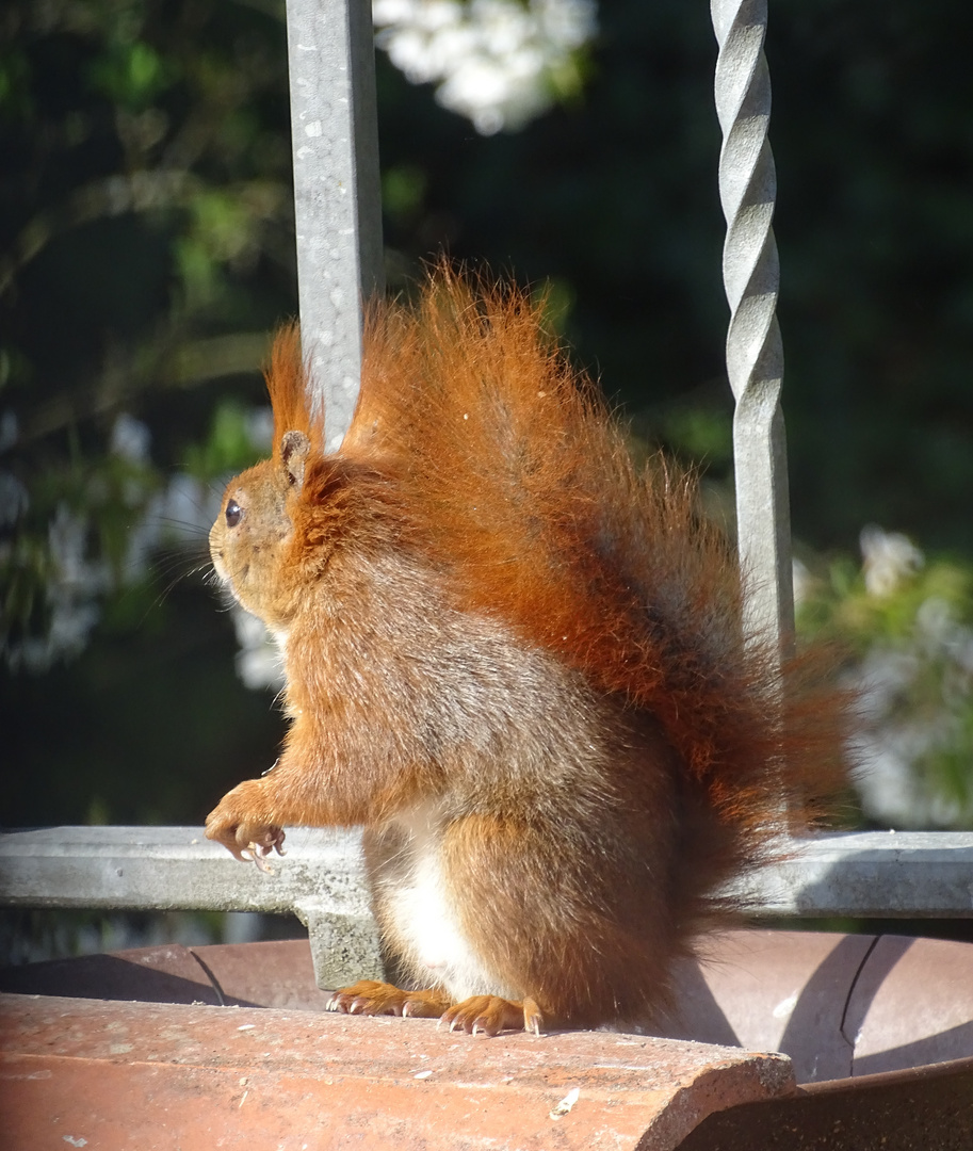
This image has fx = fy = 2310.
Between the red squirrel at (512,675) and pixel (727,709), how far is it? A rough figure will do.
6 centimetres
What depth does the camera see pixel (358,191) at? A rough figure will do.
64 centimetres
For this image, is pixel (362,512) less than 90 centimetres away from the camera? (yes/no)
yes
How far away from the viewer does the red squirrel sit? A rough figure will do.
60 centimetres
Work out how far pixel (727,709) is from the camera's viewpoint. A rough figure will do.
61 centimetres
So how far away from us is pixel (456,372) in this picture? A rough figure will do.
60 centimetres
